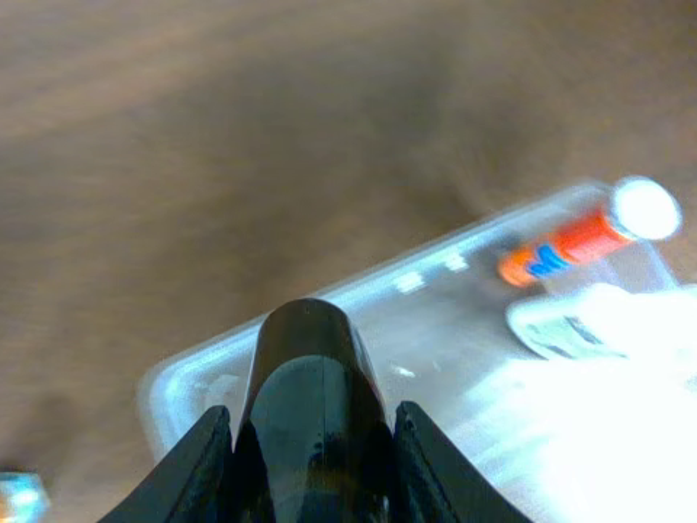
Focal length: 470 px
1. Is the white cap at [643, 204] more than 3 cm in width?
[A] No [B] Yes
[B]
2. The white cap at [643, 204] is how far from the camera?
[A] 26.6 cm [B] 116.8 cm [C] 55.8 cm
[A]
